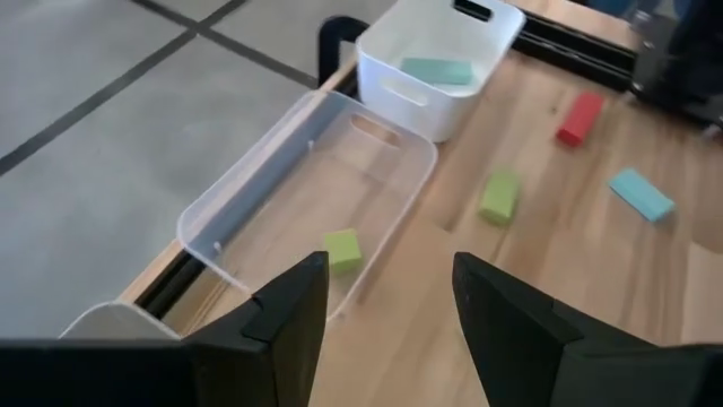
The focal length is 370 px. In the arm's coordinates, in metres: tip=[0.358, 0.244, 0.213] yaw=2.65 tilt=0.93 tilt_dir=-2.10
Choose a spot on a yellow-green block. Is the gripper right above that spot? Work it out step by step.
Yellow-green block: pixel (340, 241)
Where the gripper would land: (364, 379)
Gap right in the picture ≈ -0.022 m
Gap up in the picture ≈ 0.104 m
Picture right, in the arm's axes = (cos(yaw), sin(yaw)) = (cos(2.65), sin(2.65)) = (-0.882, 0.472)
Picture up, in the arm's axes = (-sin(yaw), cos(yaw)) = (-0.472, -0.882)
Move = gap right × picture right + gap up × picture up = -0.022 × (-0.882, 0.472) + 0.104 × (-0.472, -0.882) = (-0.030, -0.102) m
Target = tip + move = (0.358, 0.244) + (-0.030, -0.102) = (0.328, 0.142) m
Length of the move = √((-0.030)² + (-0.102)²) = 0.106 m
Lined up (within 0.02 m)? 0.106 ≥ 0.02, so no
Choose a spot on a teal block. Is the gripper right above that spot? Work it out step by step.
Teal block: pixel (628, 184)
Where the gripper would land: (364, 379)
Gap right in the picture ≈ 0.289 m
Gap up in the picture ≈ 0.192 m
Picture right, in the arm's axes = (cos(yaw), sin(yaw)) = (cos(2.65), sin(2.65)) = (-0.882, 0.472)
Picture up, in the arm's axes = (-sin(yaw), cos(yaw)) = (-0.472, -0.882)
Move = gap right × picture right + gap up × picture up = 0.289 × (-0.882, 0.472) + 0.192 × (-0.472, -0.882) = (-0.346, -0.033) m
Target = tip + move = (0.358, 0.244) + (-0.346, -0.033) = (0.012, 0.211) m
Length of the move = √((-0.346)² + (-0.033)²) = 0.348 m
Lined up (within 0.02 m)? 0.348 ≥ 0.02, so no
